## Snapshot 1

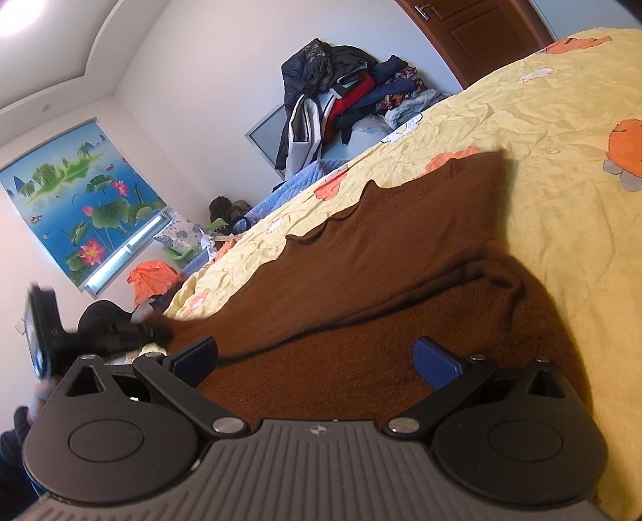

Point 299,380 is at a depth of 19.0 centimetres.
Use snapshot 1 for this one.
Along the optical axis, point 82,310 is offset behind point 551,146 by 151.7 centimetres.
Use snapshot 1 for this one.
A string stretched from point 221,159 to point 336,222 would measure 276.6 centimetres.
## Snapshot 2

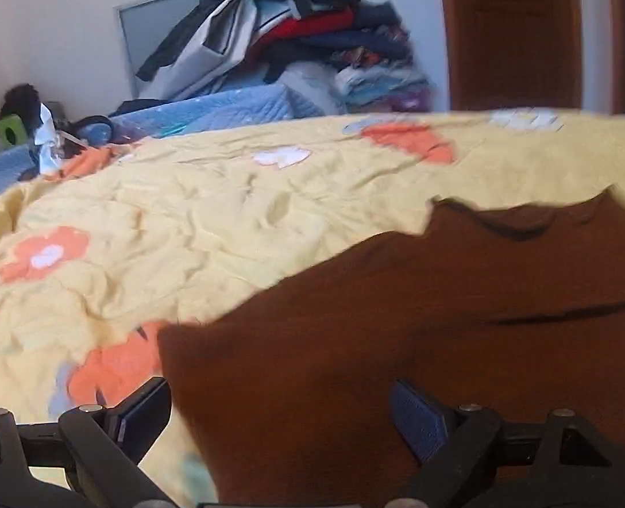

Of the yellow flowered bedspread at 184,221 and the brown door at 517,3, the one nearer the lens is the yellow flowered bedspread.
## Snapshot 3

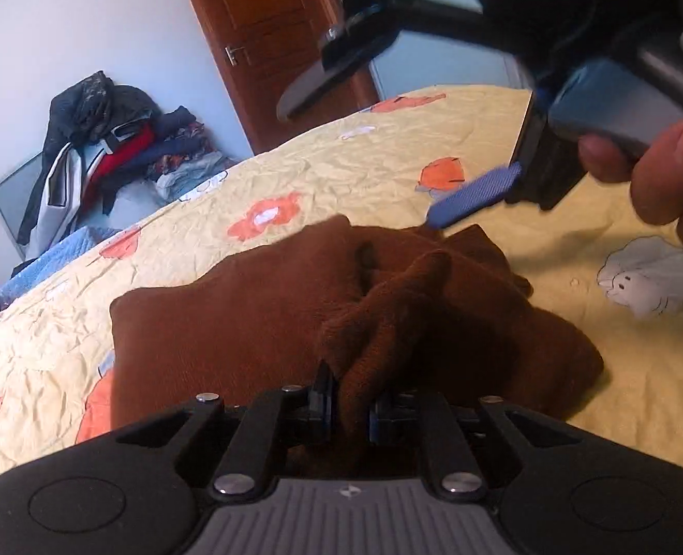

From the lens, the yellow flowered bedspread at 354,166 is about 47.1 centimetres away.
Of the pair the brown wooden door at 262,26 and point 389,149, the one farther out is the brown wooden door at 262,26.
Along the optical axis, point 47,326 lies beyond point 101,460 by 36.0 centimetres.
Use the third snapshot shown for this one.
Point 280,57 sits 228.8 centimetres from the camera.
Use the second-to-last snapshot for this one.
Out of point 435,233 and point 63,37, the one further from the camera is point 63,37.
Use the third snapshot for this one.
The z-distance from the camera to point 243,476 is 6.2 centimetres.
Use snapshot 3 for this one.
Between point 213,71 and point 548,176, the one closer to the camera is point 548,176.
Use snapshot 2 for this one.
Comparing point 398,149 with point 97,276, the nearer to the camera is point 97,276.
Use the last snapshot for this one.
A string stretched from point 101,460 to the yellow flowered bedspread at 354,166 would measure 45.2 centimetres.
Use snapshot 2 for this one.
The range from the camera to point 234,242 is 30.3 centimetres.
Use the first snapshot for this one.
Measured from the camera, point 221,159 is 274.1 centimetres away.
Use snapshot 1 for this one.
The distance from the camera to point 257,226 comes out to 84.5 centimetres.
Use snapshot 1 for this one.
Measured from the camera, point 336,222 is 37.4 centimetres away.
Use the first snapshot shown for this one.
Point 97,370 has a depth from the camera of 6.7 centimetres.
